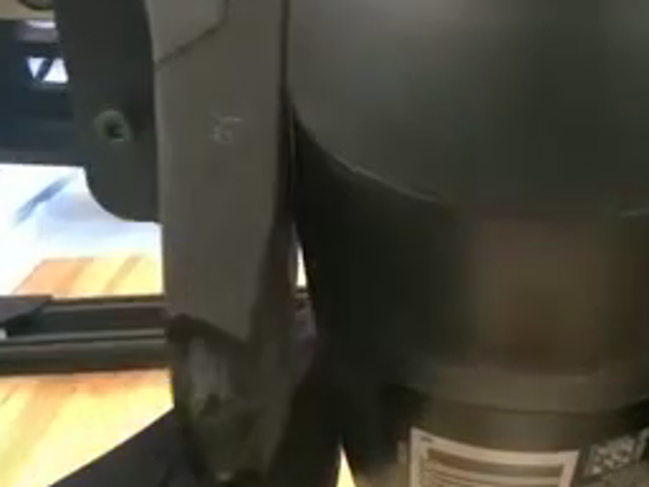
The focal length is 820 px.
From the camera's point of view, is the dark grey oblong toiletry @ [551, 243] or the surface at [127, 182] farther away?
The surface at [127, 182].

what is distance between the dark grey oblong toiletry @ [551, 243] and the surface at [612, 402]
0.8 in.

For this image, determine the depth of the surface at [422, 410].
3.0 in.

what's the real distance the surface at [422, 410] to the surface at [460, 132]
1.1 in.

